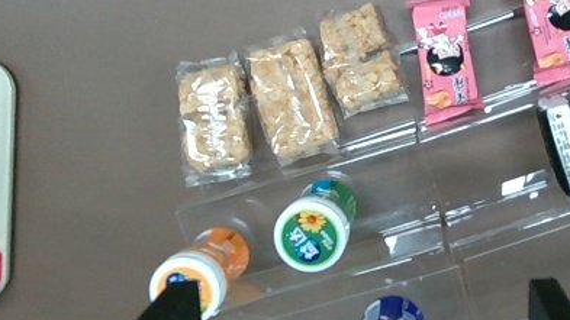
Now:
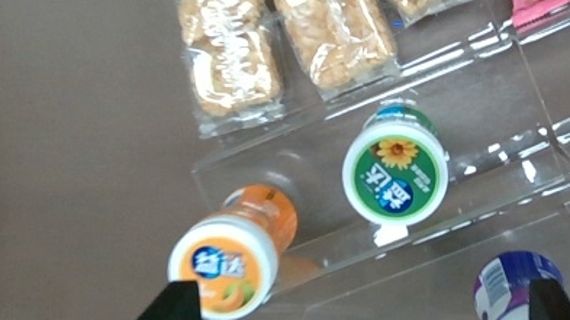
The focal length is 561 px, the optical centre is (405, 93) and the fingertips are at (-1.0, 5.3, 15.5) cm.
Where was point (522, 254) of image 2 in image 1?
[396, 298]
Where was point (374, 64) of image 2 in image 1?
[319, 143]
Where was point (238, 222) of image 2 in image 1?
[201, 257]
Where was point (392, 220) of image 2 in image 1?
[305, 267]
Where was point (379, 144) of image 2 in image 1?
[300, 214]
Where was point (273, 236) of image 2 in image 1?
[226, 269]
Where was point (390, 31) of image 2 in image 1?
[334, 119]
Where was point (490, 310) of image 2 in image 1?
out of view
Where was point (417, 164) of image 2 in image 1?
[325, 230]
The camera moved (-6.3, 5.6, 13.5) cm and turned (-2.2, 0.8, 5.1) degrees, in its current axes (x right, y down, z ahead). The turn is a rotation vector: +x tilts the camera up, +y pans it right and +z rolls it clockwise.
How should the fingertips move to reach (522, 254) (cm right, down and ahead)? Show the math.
In image 1: (396, 298)
Lens distortion: small
Without the rotation = (396, 298) rotated by (2.2, -0.8, -5.1) degrees = (405, 274)
Parallax in x = 405 - 522 = -117 px
Pixels from centre = 405 - 405 = 0 px
Depth = (focal length * move right - pixels from centre * move ahead) / parallax = (561 * (-6.3) - 0 * 13.5) / (-117) = (-3534.3 - 0) / (-117) = -3534.3 / (-117) = 30.2 cm
Right of the camera = (x - centre x) * depth / focal length = (522 - 405) * 30.2 / 561 = 6.3 cm
Down from the camera = (y - centre y) * depth / focal length = (254 - 93) * 30.2 / 561 = 8.7 cm
From the fingertips = (right, down, depth) - fingertips = (6.3, 8.7, 30.2) - (-1.0, 5.3, 15.5) = (7.3, 3.4, 14.7) cm
Between the fingers? no
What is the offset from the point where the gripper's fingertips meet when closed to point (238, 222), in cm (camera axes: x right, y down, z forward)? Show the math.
In image 1: (201, 257)
Lens distortion: small, but the parallax is too slight for a reliable depth
Depth by eye ≈ 30.0 cm
Right of the camera = (x - centre x) * depth / focal length = (238 - 405) * 30.0 / 561 = -8.9 cm
Down from the camera = (y - centre y) * depth / focal length = (222 - 93) * 30.0 / 561 = 6.9 cm
From the fingertips = (right, down, depth) - fingertips = (-8.9, 6.9, 30.0) - (-1.0, 5.3, 15.5) = (-7.9, 1.6, 14.5) cm
Between the fingers? no
